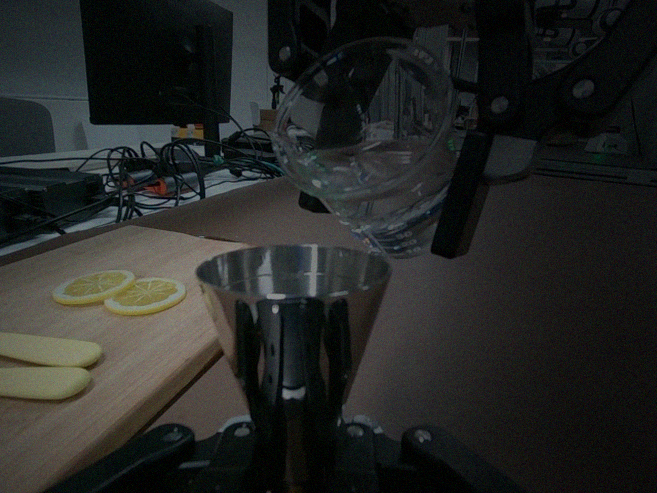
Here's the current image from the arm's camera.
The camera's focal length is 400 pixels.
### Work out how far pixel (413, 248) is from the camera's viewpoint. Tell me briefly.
About 16.1 cm from the camera.

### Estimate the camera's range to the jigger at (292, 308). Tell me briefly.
About 8.1 cm.

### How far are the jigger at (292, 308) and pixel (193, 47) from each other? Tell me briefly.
Estimated: 111.2 cm.

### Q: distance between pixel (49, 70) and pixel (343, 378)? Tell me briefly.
About 275.0 cm, straight-line.

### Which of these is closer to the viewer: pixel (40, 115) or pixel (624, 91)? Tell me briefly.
Should be pixel (624, 91).

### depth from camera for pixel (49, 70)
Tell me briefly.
214.1 cm or so.

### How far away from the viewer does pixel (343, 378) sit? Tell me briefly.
Maybe 9.5 cm.

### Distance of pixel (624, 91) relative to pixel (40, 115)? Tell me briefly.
Roughly 196.7 cm in a straight line.

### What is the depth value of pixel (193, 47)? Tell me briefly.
Roughly 99.9 cm from the viewpoint.

